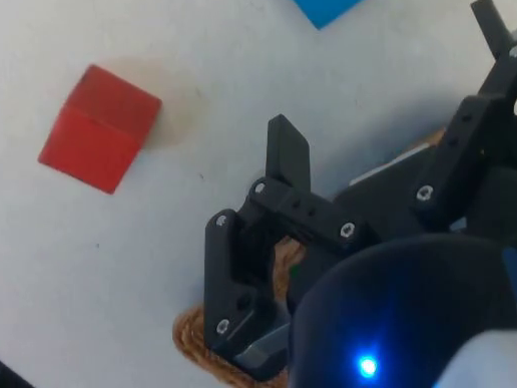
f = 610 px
Estimate the distance between the camera and the red cube. Give it in inches. Digits only.
14.0
What length does the red cube have, in inches? Digits only.
2.7
